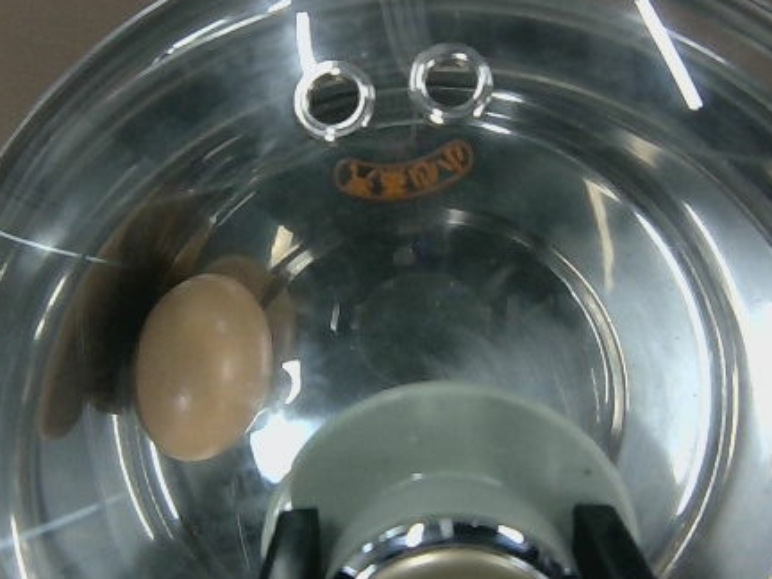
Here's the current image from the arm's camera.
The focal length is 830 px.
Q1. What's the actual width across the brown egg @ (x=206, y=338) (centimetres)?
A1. 4.0 centimetres

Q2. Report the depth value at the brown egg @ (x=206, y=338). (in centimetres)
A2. 25.1 centimetres

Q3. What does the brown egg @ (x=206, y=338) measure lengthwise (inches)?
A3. 2.2 inches

